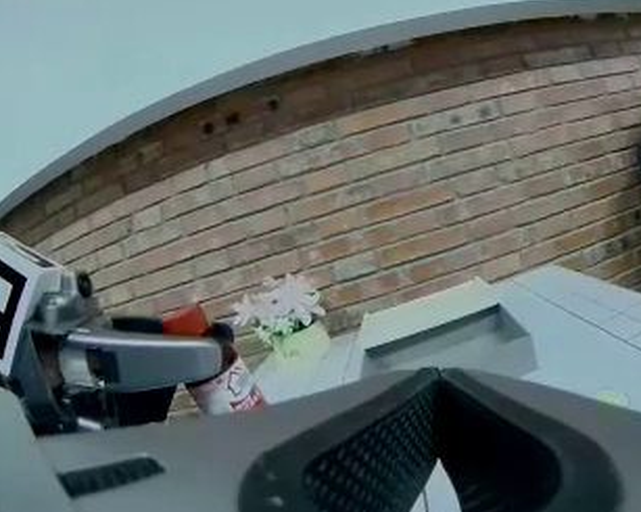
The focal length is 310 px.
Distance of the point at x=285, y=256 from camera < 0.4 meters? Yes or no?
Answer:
No
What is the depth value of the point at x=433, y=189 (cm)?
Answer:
About 75.2 centimeters
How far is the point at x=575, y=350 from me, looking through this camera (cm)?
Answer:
About 34.0 centimeters
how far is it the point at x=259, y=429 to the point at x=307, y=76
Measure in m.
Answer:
About 0.885 meters
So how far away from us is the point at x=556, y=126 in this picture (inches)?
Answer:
About 25.4 inches
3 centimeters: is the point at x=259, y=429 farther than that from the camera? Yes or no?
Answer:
Yes
